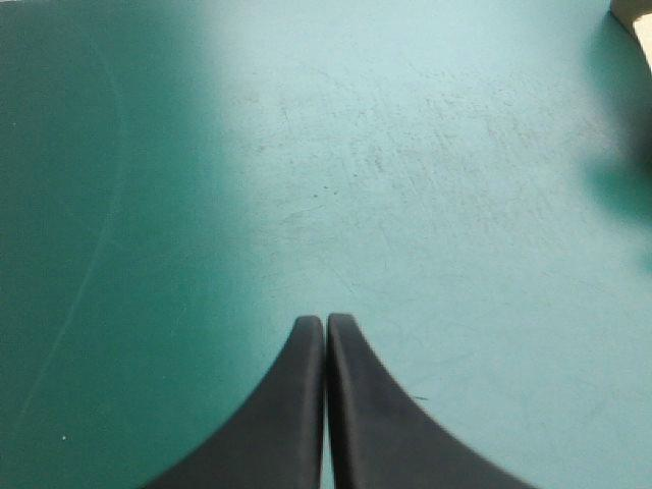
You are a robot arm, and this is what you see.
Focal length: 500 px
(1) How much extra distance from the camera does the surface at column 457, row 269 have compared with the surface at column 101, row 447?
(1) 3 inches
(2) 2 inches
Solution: 1
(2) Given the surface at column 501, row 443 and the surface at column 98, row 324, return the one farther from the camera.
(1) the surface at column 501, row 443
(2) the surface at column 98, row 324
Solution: 2
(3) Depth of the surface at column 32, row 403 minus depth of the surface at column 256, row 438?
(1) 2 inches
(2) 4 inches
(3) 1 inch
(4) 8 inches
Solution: 4
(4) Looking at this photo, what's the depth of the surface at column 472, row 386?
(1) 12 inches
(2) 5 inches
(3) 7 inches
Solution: 1
